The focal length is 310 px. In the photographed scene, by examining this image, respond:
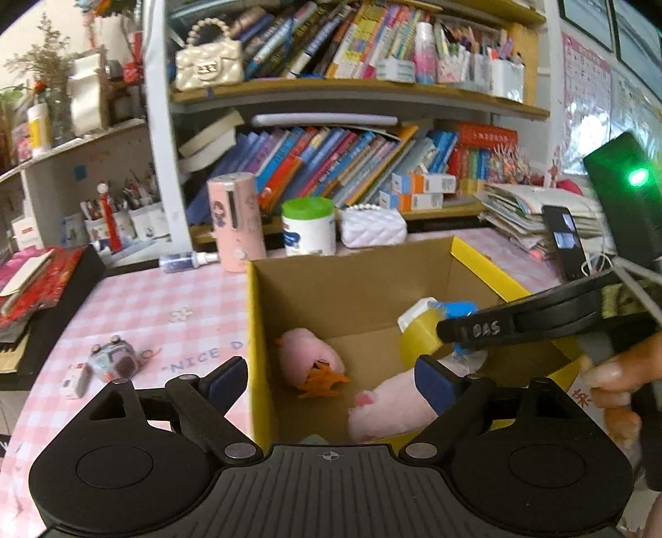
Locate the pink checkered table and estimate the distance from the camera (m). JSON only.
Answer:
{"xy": [145, 306], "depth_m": 0.437}

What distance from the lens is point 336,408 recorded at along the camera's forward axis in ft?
0.92

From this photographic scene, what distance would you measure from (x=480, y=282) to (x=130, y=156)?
0.88m

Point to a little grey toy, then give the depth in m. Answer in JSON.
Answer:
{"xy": [114, 362], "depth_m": 0.284}

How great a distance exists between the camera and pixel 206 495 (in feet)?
0.15

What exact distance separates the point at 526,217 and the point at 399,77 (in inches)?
14.40

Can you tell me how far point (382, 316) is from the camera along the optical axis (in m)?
0.37

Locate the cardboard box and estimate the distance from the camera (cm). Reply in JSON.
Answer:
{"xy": [360, 282], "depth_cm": 33.7}

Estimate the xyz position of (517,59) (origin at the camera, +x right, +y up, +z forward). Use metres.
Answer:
(0.445, 0.546, 0.492)

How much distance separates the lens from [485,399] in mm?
82

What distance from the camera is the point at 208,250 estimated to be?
583 millimetres

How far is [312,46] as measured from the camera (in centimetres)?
48.4

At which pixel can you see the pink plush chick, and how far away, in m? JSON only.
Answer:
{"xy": [310, 361], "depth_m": 0.276}

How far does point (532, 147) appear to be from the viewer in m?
0.68

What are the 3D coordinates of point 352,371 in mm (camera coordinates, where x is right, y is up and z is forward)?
(21, -92, 324)

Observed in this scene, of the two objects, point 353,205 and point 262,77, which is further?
point 353,205

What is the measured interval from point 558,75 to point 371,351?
2.834ft

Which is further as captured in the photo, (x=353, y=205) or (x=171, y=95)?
(x=353, y=205)

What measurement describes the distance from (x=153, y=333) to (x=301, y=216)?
0.29 m

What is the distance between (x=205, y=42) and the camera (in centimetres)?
40.1

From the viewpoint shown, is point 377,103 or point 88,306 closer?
point 88,306
